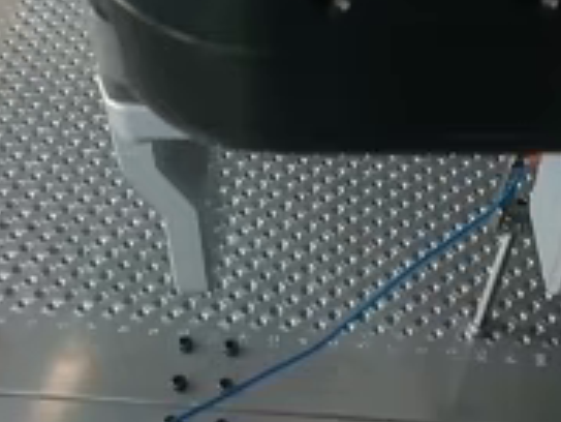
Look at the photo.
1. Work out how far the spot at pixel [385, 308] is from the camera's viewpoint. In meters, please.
0.649 m.
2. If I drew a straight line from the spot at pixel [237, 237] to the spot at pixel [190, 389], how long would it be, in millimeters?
~133 mm
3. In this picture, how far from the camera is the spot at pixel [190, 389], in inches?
Estimated at 23.5 in.
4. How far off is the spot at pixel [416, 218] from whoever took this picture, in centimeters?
I'd say 70.7 cm.
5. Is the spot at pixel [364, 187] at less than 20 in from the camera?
No.
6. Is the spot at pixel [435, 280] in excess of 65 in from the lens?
No.
